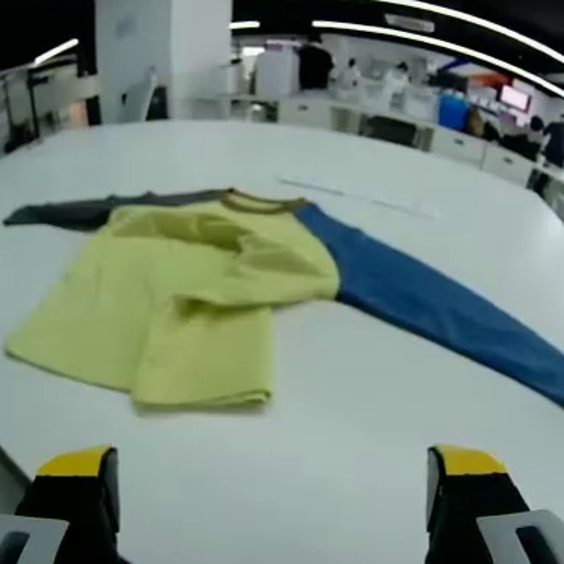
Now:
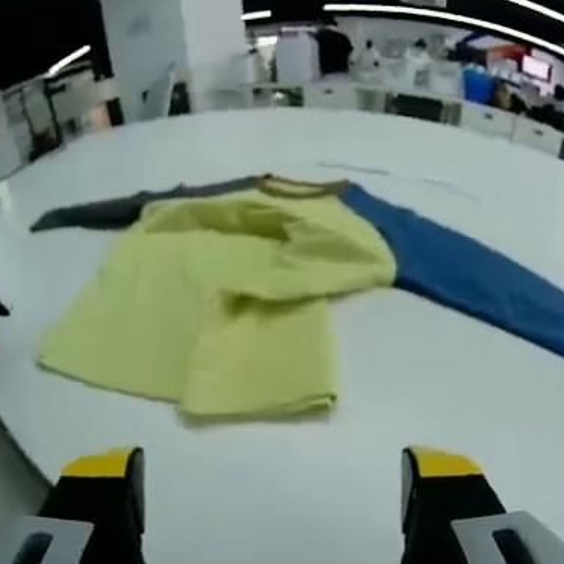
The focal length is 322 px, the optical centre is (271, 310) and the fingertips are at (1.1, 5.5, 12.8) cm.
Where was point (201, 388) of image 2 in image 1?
[153, 381]
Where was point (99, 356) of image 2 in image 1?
[62, 348]
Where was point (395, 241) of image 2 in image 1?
[341, 257]
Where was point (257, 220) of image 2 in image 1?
[214, 231]
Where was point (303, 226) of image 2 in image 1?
[253, 239]
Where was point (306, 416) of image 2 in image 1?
[243, 409]
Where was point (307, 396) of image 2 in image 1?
[245, 392]
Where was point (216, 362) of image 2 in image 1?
[168, 358]
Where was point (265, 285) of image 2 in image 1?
[217, 291]
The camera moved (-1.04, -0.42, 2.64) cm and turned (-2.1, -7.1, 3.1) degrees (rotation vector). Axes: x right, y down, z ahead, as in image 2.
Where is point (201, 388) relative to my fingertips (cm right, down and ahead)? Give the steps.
Same point in image 1: (153, 381)
Lens distortion: too large to triangulate
Depth by eye ≈ 20.9 cm
Right of the camera ≈ -4.7 cm
Down from the camera ≈ 5.3 cm
Offset = (right, down, depth) - fingertips = (-4.7, 5.3, 20.9) - (1.1, 5.5, 12.8) = (-5.8, -0.2, 8.1) cm
Between the fingers? no
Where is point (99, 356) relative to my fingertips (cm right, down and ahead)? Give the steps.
Same point in image 1: (62, 348)
Lens distortion: too large to triangulate
Depth by eye ≈ 24.1 cm
Right of the camera ≈ -14.5 cm
Down from the camera ≈ 3.8 cm
Offset = (right, down, depth) - fingertips = (-14.5, 3.8, 24.1) - (1.1, 5.5, 12.8) = (-15.6, -1.7, 11.3) cm
Between the fingers? no
